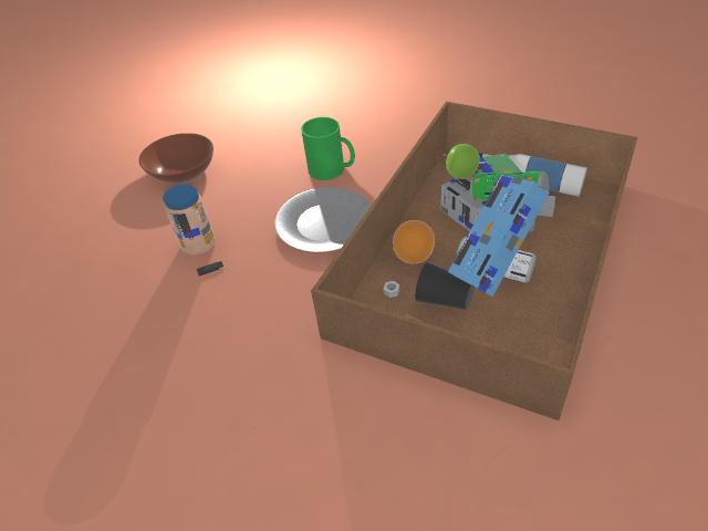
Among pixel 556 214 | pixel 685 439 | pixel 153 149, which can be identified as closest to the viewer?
pixel 685 439

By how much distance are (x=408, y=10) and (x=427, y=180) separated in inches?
36.07

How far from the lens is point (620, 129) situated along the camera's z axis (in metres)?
1.358

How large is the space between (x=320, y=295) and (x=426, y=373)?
0.207 meters

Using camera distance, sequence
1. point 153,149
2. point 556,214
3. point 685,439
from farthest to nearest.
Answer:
point 153,149
point 556,214
point 685,439

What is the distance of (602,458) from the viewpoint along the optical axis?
31.68 inches

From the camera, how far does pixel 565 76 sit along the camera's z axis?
1.549m

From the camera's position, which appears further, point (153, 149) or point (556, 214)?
point (153, 149)

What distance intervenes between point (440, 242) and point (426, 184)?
7.35 inches

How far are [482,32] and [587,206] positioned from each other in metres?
0.840

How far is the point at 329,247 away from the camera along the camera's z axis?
113.6cm

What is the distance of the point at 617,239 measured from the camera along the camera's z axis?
1.103m

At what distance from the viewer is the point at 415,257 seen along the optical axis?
1.054 m

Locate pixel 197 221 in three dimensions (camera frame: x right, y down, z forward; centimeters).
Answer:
(-28.9, -8.1, 111.5)

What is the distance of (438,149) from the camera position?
1297 mm

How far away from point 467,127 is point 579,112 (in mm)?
342

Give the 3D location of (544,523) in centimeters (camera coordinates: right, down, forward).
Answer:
(24.7, 33.5, 75.2)

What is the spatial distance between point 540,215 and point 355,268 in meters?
0.406

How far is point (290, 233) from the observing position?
1.174 meters

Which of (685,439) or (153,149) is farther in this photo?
(153,149)

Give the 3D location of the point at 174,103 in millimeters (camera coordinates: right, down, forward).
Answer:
(-474, -429, 1596)

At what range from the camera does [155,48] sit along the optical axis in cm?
184.5
